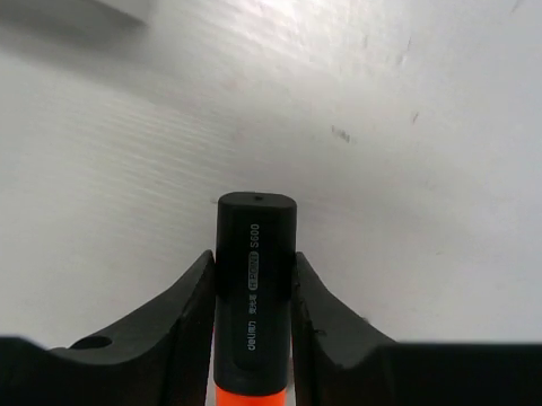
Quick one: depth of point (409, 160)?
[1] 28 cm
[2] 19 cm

[2]

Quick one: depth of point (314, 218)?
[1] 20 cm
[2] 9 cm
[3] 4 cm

[1]

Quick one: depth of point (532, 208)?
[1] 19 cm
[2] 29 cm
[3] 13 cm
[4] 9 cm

[1]

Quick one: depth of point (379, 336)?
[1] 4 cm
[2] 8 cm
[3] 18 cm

[2]

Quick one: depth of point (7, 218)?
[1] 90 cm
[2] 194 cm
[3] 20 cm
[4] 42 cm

[3]

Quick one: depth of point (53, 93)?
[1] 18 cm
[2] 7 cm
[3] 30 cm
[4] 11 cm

[1]

